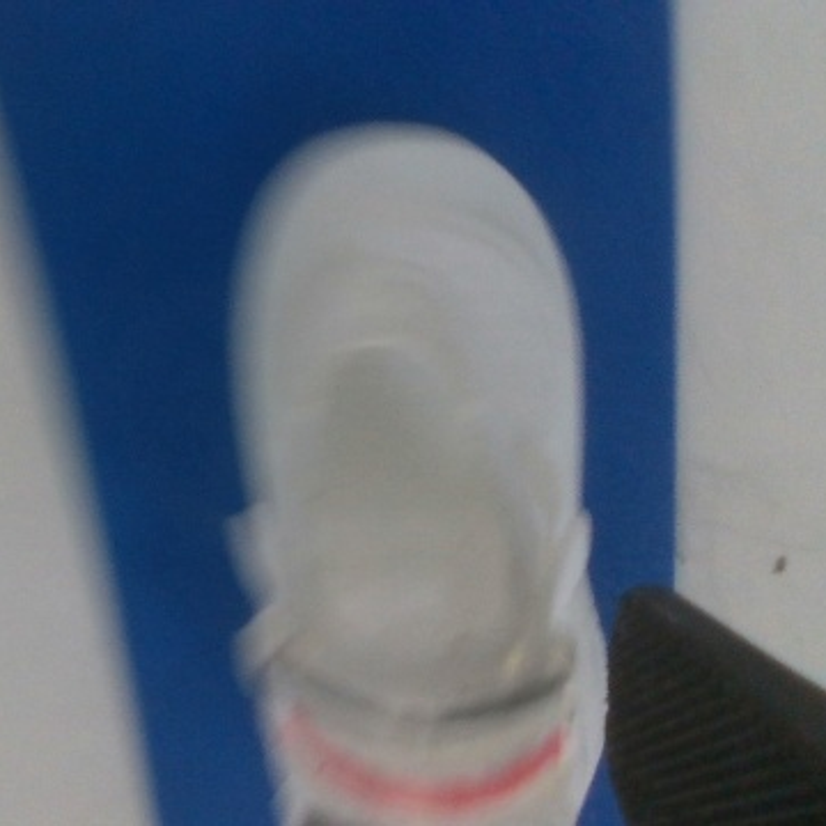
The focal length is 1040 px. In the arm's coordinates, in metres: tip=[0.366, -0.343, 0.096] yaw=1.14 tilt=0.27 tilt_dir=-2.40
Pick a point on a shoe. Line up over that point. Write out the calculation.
Shoe: at (411, 572)
Spot straight below the gripper: (383, 457)
Offset right in the picture ~ 0.004 m
Offset up in the picture ~ -0.023 m
Picture right, in the arm's axes = (cos(yaw), sin(yaw)) = (cos(1.14), sin(1.14)) = (0.418, 0.909)
Picture up, in the arm's axes = (-sin(yaw), cos(yaw)) = (-0.909, 0.418)
Move = offset right * picture right + offset up * picture up = 0.004 * (0.418, 0.909) + (-0.023) * (-0.909, 0.418) = (0.023, -0.006) m
Target = tip + move = (0.366, -0.343) + (0.023, -0.006) = (0.389, -0.349) m
Distance to move = sqrt(0.023**2 + (-0.006)**2) = 0.024 m
Lined up before the move (within 0.02 m)? 0.024 >= 0.02, so no
